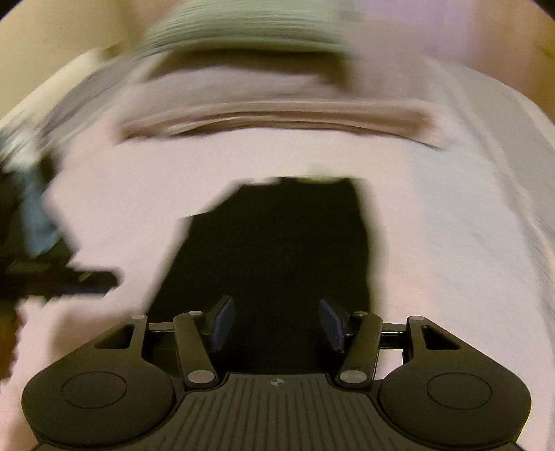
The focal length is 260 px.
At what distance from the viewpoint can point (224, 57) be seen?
38.7 centimetres

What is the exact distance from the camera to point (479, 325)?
0.669 feet

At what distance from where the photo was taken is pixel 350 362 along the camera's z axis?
0.062 metres

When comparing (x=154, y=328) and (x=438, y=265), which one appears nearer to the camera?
(x=154, y=328)

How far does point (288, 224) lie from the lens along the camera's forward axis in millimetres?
302

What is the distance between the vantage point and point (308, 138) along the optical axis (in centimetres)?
40.2

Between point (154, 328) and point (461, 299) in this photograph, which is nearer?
point (154, 328)

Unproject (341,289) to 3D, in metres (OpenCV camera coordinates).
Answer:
(0.075, 0.053, 0.249)

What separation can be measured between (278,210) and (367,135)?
0.755 ft

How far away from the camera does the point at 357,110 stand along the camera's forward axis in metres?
0.400

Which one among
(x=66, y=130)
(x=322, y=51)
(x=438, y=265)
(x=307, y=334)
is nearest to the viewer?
(x=307, y=334)

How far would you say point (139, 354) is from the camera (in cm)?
6.2

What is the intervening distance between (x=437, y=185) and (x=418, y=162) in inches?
2.06

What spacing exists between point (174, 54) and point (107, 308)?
0.473 m

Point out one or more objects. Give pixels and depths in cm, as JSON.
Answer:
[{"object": "folded black cloth garment", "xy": [278, 250], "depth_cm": 28.3}, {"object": "pale bedsheet", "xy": [451, 243], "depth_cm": 26.7}]

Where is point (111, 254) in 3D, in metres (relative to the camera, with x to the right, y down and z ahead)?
(-0.219, 0.026, 0.313)

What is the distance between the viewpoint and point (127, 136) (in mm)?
478
